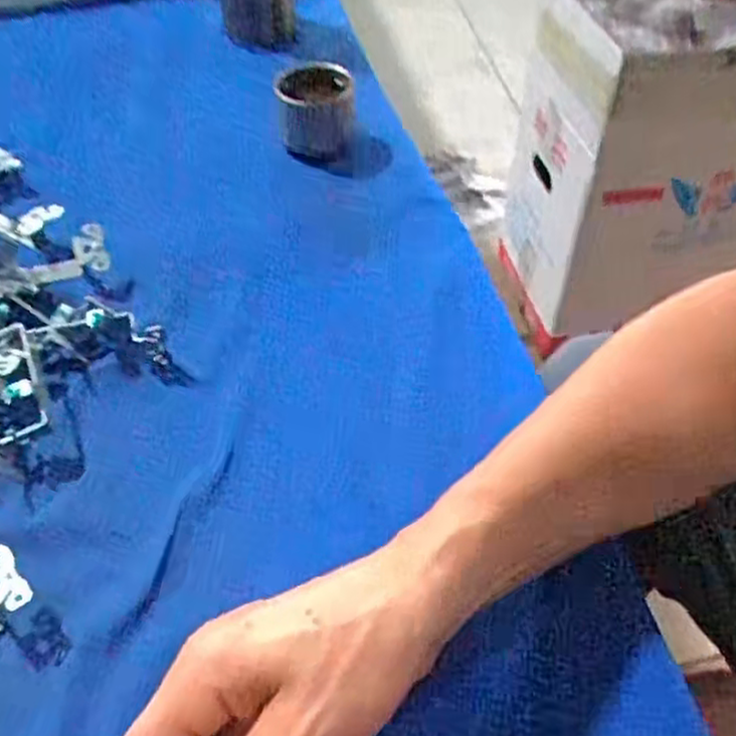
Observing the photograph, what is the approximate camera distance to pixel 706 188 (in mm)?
1041

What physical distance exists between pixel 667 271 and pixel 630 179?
0.977ft

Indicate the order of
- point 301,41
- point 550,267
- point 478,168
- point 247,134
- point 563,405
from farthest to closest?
1. point 478,168
2. point 550,267
3. point 301,41
4. point 247,134
5. point 563,405

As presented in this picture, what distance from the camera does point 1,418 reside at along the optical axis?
40.9 cm

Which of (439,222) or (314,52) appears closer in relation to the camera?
(439,222)

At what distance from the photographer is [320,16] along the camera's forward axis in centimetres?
79.2

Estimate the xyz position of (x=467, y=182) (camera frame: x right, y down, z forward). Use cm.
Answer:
(24.3, -45.5, 183.1)

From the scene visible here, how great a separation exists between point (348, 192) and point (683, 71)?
1.680 ft

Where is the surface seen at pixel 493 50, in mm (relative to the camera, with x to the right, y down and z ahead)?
(386, -978, 2302)

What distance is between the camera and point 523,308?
1419 mm

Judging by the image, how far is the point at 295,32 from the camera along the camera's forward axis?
0.80m

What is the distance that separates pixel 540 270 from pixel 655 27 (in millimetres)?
424

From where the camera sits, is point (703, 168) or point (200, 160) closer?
point (200, 160)

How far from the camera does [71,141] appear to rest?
69.2 cm

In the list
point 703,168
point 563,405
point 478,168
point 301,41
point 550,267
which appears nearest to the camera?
point 563,405

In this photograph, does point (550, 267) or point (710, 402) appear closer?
point (710, 402)

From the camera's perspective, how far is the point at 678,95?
87.4cm

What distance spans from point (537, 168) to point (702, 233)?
0.888 feet

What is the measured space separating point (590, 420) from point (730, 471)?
8.4 centimetres

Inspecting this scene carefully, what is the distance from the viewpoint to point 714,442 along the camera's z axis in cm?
36.2

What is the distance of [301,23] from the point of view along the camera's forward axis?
79.1 cm

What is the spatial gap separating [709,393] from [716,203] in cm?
83.7

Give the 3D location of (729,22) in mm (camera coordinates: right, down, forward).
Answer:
(484, -463, 1002)
